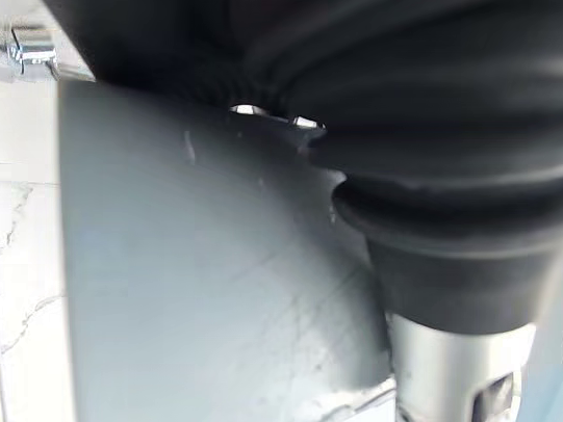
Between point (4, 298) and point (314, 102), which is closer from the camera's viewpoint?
point (314, 102)

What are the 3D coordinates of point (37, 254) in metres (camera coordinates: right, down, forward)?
(-0.341, 0.060, 0.428)

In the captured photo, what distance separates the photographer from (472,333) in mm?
70

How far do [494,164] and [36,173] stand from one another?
1.646 ft

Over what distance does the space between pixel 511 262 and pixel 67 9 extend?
0.107 m

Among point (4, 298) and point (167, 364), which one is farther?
point (4, 298)

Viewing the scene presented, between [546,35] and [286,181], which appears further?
[286,181]

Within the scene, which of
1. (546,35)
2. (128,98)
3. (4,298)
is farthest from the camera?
(4,298)

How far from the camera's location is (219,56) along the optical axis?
0.250 feet

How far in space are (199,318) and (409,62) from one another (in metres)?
0.066

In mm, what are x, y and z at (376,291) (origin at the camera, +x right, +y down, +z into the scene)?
(25, 21, 83)

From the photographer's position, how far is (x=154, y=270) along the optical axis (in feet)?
0.223

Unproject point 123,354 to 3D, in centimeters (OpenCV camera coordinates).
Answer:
(-3.4, 3.1, 6.5)

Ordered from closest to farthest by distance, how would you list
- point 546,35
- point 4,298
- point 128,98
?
1. point 546,35
2. point 128,98
3. point 4,298

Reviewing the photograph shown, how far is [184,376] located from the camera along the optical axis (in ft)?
0.222

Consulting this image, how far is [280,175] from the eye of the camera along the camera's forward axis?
0.082 m

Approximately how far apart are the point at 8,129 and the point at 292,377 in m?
0.476

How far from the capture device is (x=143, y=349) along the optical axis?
0.216 ft

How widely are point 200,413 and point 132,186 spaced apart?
0.053 m

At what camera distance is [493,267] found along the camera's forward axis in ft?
0.213

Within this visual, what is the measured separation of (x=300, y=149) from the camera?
3.33 inches

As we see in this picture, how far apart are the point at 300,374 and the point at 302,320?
13 mm

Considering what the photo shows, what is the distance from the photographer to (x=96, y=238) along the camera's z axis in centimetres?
6.6
